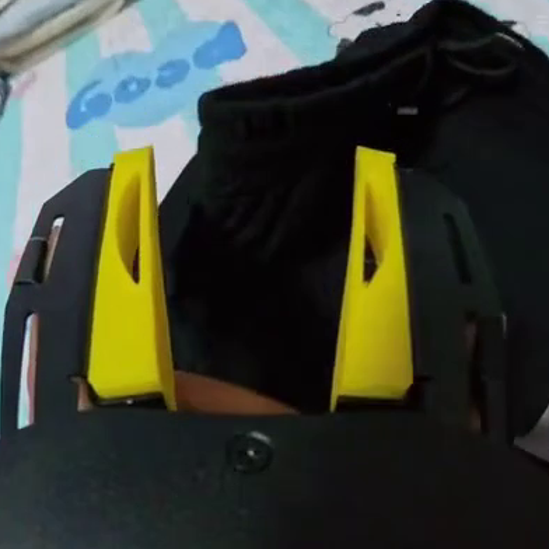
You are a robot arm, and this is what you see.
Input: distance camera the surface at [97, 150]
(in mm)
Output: Approximately 427 mm.
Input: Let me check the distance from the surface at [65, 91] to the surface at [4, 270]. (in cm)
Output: Around 29.4 cm, point to point.
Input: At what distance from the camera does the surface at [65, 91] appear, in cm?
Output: Depth: 49.7 cm.
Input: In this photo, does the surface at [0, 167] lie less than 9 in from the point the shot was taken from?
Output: No
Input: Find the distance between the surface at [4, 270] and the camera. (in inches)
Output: 15.2 in from the camera.
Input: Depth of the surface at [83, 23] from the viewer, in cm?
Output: I'd estimate 53.6 cm.
